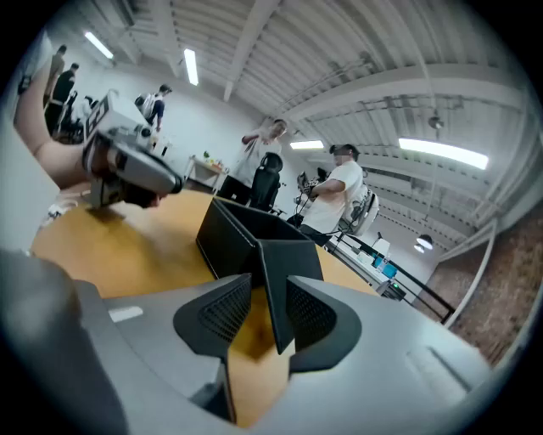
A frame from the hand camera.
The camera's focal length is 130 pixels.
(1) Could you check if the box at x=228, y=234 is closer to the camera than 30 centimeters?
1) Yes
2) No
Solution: 1
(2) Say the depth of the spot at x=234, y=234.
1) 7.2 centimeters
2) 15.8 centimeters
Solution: 2
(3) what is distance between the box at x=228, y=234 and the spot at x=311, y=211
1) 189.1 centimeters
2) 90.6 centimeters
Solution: 2
